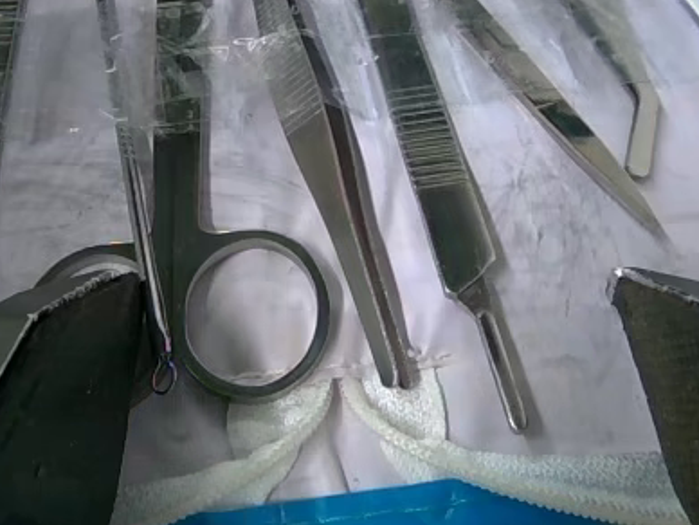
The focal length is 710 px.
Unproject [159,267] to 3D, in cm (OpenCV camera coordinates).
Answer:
(-2.9, 0.1, 10.8)

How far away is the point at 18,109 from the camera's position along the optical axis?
12.2 centimetres

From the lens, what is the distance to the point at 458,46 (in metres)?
0.14

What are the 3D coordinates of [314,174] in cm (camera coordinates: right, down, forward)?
(-0.6, -1.5, 12.0)

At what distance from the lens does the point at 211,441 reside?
3.79 inches

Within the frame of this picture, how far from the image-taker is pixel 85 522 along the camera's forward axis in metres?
0.07

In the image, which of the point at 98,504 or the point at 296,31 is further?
the point at 296,31

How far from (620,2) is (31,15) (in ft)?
0.40

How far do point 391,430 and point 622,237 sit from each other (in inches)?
2.02

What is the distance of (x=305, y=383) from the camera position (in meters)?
0.10

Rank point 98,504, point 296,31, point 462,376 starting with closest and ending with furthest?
point 98,504 < point 462,376 < point 296,31

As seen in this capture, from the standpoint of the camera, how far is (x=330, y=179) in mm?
119

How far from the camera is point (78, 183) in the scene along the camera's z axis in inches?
4.55

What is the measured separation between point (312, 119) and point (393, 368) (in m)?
0.05

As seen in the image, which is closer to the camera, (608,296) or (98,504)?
(98,504)

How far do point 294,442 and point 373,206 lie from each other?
42 mm

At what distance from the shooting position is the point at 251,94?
13.0 cm

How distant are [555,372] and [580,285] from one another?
0.02 m

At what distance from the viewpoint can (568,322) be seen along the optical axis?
0.11 meters

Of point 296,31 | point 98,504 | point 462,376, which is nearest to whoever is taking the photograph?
point 98,504

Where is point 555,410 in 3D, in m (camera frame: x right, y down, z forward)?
(0.028, 0.020, 0.101)

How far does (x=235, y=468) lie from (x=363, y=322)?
2.8 centimetres

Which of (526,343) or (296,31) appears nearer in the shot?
(526,343)
